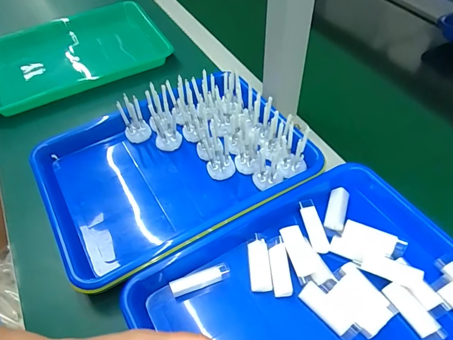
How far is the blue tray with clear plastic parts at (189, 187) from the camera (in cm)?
45.3
